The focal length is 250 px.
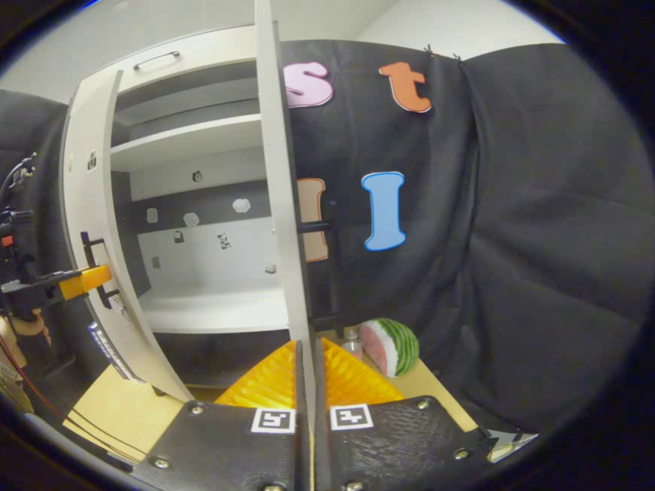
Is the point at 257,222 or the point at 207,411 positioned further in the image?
the point at 257,222

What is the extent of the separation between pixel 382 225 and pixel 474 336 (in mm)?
617

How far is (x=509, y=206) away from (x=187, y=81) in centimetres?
89.4

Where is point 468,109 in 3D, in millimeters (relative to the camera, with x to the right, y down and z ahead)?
(506, -520, 604)

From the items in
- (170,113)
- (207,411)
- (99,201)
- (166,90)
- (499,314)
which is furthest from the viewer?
(499,314)

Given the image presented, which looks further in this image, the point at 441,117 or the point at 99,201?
the point at 441,117

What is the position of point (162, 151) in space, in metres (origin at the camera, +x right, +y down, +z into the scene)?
(-0.366, -0.244, 0.414)

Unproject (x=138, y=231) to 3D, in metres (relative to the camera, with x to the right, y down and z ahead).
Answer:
(-0.570, -0.045, 0.570)

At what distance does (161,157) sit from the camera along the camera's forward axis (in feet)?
1.51

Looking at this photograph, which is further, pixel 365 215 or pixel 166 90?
pixel 365 215

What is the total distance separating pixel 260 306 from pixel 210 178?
41.6 centimetres

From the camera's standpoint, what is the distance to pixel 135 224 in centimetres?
55.7

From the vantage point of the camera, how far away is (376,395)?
0.276ft

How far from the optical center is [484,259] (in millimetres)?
666

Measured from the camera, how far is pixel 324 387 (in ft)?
0.29

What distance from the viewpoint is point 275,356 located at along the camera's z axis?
0.12 m

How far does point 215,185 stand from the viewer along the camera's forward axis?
60.0cm

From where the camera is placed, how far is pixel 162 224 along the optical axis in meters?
0.59

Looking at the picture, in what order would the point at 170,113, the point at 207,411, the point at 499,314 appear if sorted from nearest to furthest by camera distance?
the point at 207,411 → the point at 170,113 → the point at 499,314

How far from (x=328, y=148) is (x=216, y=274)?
54.2 cm

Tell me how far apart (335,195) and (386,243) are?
0.23 meters

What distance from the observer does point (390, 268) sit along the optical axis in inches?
30.77

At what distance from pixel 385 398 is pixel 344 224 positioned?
661 millimetres
